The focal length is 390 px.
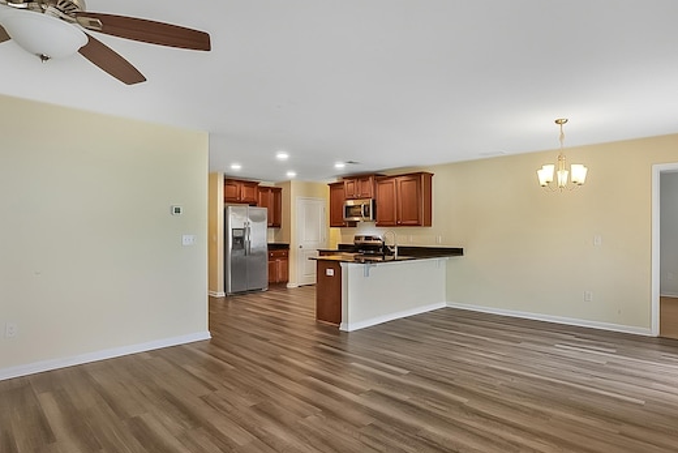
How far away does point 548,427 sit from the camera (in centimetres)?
254

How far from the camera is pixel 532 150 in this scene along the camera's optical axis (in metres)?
5.52

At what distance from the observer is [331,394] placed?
10.2 feet

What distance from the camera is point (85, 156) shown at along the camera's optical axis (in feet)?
12.9

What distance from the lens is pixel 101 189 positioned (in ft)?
13.2

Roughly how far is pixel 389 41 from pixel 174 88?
1860 millimetres

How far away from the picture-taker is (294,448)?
7.72ft

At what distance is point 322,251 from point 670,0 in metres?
6.29

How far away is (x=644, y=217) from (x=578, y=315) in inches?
59.2

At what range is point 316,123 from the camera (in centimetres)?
423

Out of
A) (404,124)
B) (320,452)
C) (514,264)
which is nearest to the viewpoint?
(320,452)

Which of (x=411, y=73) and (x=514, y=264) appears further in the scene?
(x=514, y=264)

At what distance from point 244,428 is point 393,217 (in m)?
5.11

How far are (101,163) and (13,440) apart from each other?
2.49m

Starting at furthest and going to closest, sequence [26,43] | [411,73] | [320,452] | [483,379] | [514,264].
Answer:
[514,264]
[483,379]
[411,73]
[320,452]
[26,43]

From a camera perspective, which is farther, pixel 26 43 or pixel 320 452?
pixel 320 452

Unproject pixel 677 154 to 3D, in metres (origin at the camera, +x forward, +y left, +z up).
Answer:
(4.47, -3.97, 0.84)

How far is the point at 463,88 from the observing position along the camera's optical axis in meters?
3.12

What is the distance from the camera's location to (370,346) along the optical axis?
438 centimetres

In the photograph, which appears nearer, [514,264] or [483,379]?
[483,379]

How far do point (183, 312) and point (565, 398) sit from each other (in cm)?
391

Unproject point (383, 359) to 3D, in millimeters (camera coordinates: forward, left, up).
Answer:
(3930, -454, -1328)

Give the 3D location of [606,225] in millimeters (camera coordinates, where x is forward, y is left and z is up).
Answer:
(4956, -3456, 17)
